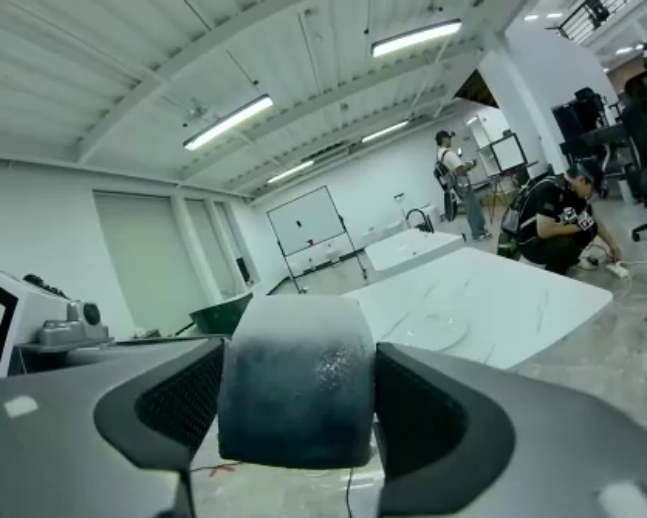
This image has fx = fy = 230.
**Question:** Tell me how far into the scene the spot at (99, 201) sits, measured from the camera.
A. 2.16 meters B. 1.15 meters
**Answer:** A. 2.16 meters

**Question:** Estimate the camera's range to the spot at (251, 136).
A. 3.16 meters B. 1.53 meters
**Answer:** A. 3.16 meters

**Question:** What is the direct line distance between the spot at (172, 276) and the spot at (124, 263)?
A. 0.79 meters B. 0.39 meters
**Answer:** A. 0.79 meters

**Question:** When you look at this picture and think about how far things are from the camera, which would you say is nearer, the spot at (231, 279) or the spot at (127, 276)?
A. the spot at (127, 276) B. the spot at (231, 279)
**Answer:** A. the spot at (127, 276)

**Question:** How far back from the lens is the spot at (172, 276)?
A. 1.55 meters B. 0.77 meters C. 0.38 meters D. 3.11 meters
**Answer:** D. 3.11 meters

**Question:** Is the spot at (386, 143) at a shallower depth than the spot at (124, 263)?
A. Yes B. No
**Answer:** B. No

